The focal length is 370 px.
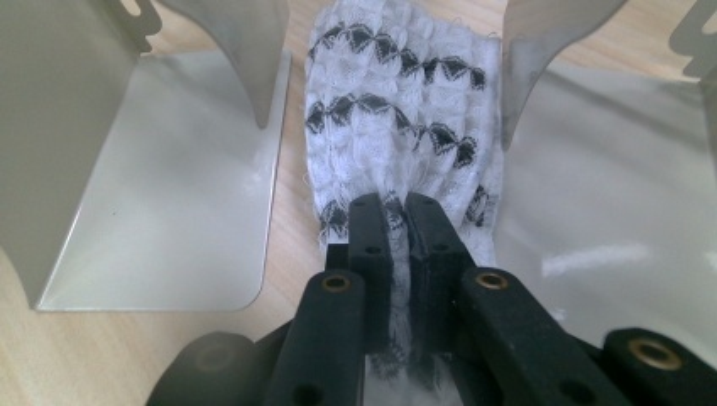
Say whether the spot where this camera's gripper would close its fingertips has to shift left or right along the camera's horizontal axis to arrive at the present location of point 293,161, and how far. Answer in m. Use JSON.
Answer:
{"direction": "left", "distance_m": 0.037}

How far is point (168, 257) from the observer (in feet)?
0.470

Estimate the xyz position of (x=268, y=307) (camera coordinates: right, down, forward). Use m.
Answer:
(-0.032, 0.038, 0.132)

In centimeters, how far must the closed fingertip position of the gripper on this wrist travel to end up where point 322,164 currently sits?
2.7

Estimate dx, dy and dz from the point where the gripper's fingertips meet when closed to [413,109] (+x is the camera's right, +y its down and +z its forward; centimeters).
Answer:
(0.8, -3.5, 0.1)

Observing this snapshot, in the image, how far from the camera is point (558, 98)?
165 mm

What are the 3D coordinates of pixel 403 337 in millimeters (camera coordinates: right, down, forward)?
(11, 31, 85)

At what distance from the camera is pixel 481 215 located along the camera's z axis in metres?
0.115

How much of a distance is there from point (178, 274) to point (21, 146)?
0.239 ft

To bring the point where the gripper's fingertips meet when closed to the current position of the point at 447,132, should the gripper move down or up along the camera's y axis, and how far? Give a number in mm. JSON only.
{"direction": "up", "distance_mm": 28}

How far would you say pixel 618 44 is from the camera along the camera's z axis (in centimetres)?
17.7

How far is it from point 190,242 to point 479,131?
4.57 inches

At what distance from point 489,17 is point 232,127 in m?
0.144

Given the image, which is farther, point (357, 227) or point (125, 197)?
point (125, 197)

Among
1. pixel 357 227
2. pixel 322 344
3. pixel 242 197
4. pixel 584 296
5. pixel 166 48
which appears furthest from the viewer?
pixel 166 48

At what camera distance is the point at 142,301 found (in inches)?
5.36

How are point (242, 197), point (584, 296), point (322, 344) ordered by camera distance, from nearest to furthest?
1. point (322, 344)
2. point (584, 296)
3. point (242, 197)

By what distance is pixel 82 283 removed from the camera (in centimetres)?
14.1

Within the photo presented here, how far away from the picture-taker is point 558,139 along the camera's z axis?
0.155 metres

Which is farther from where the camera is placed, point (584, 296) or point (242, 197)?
point (242, 197)

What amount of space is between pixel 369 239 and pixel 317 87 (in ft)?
0.214

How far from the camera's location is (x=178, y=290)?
0.137 meters

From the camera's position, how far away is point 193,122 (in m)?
0.175

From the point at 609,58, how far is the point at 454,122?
0.115 metres

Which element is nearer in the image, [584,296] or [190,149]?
[584,296]

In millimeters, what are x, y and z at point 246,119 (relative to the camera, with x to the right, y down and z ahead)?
(-53, -39, 173)

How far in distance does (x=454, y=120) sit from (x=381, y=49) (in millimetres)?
34
